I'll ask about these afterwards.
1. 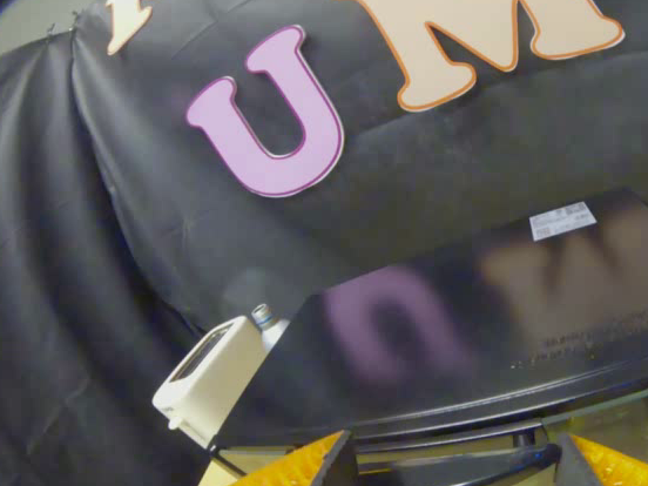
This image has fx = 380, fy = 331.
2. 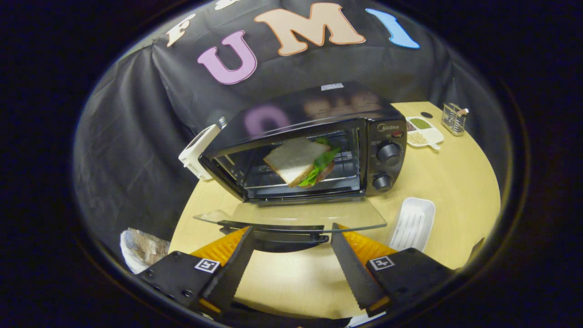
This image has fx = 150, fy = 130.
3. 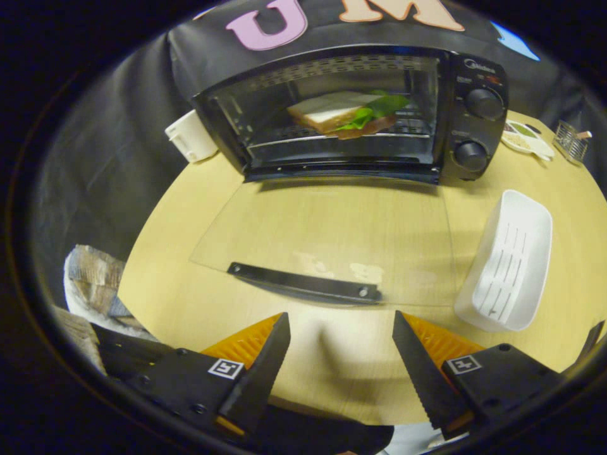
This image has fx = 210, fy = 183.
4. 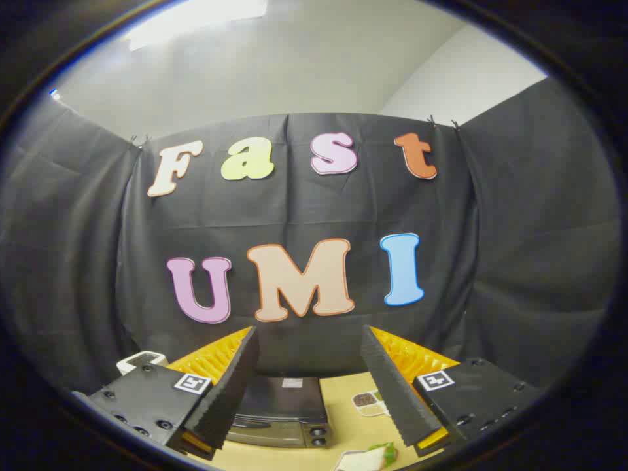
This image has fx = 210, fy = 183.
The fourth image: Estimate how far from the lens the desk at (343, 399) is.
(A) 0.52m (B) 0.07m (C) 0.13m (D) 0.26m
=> A
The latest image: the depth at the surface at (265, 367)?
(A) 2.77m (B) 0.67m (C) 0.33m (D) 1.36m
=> B
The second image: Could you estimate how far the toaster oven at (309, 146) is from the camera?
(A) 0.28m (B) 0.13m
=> A
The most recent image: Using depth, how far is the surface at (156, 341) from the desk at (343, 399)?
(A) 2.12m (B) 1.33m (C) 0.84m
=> C
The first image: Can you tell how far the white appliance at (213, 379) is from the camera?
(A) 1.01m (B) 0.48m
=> B
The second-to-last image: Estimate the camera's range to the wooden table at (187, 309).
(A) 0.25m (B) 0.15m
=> A
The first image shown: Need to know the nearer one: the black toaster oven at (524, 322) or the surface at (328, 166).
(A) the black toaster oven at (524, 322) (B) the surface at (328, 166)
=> A
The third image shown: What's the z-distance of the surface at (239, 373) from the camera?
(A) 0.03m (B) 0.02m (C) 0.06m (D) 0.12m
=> C
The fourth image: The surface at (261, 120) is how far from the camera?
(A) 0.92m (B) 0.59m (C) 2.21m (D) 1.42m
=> A
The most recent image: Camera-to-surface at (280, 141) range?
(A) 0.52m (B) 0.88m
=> B
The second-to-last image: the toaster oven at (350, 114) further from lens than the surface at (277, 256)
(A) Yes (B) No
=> B
